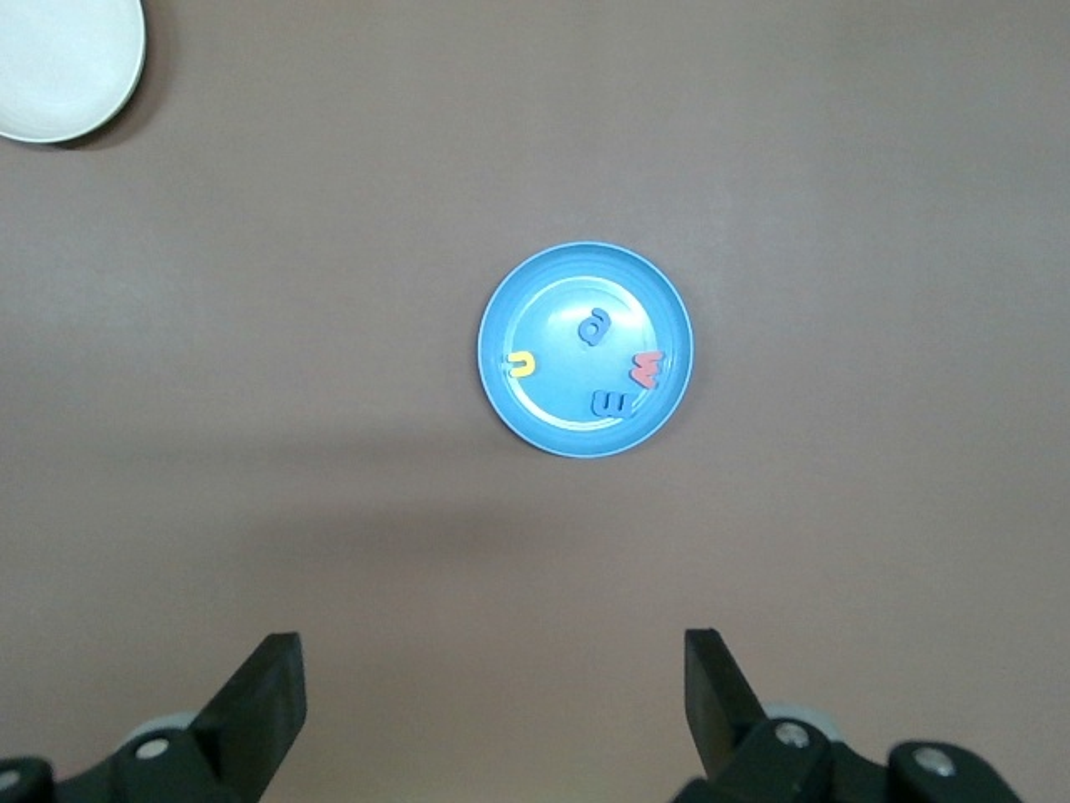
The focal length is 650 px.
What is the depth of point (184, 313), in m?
0.615
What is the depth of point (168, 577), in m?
0.639
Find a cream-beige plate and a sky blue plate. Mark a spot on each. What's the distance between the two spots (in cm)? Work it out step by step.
Cream-beige plate: pixel (59, 66), depth ≈ 58.5 cm
Sky blue plate: pixel (545, 303), depth ≈ 60.6 cm
Difference across the image ≈ 49.2 cm
Depth difference = 60.6 − 58.5 = 2.1 cm
Straight-line distance = √(difference across the image² + depth difference²) = √(49.2² + 2.1²) = 49.2 cm
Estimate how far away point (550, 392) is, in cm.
61.4
